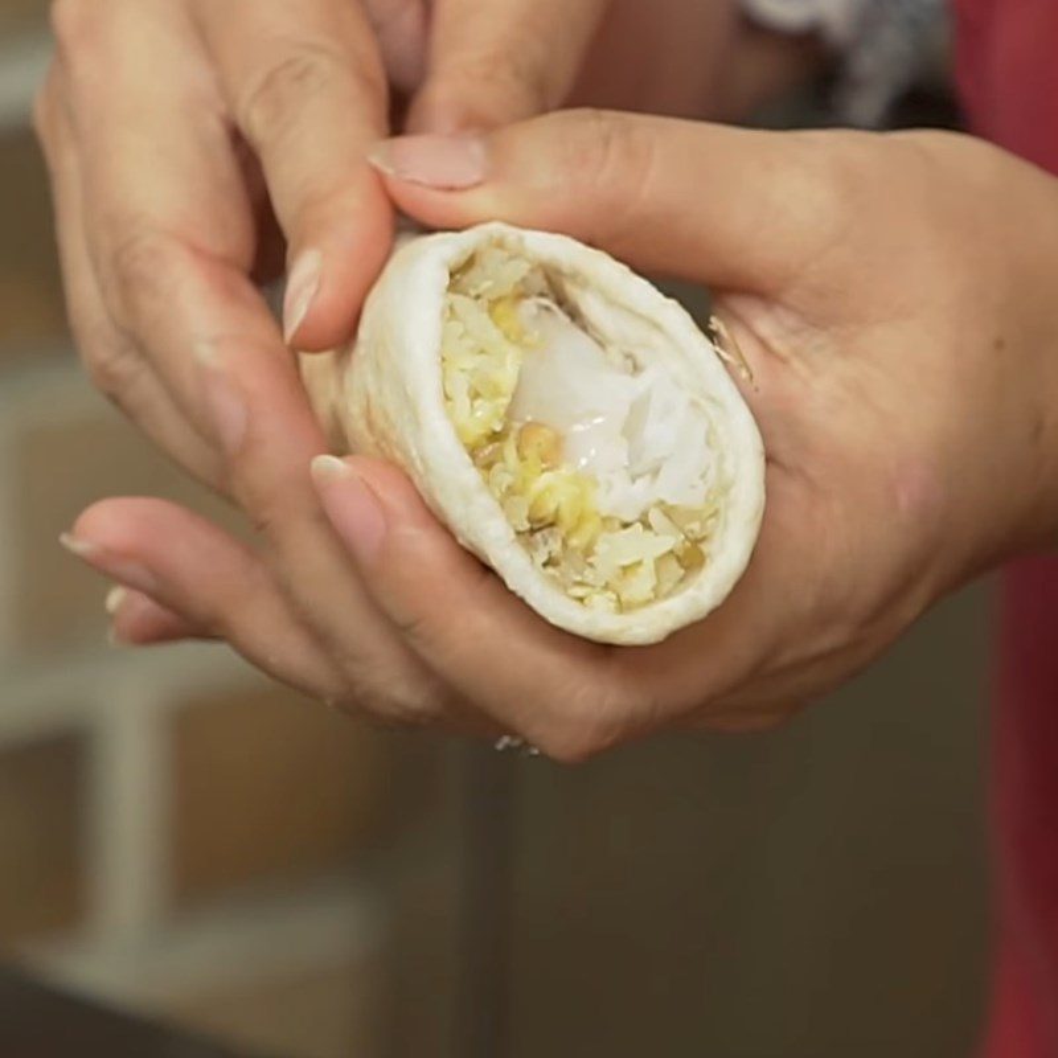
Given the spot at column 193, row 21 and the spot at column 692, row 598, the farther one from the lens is the spot at column 193, row 21.
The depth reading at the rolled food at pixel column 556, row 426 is 47 cm.
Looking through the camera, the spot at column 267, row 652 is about 52 cm away.
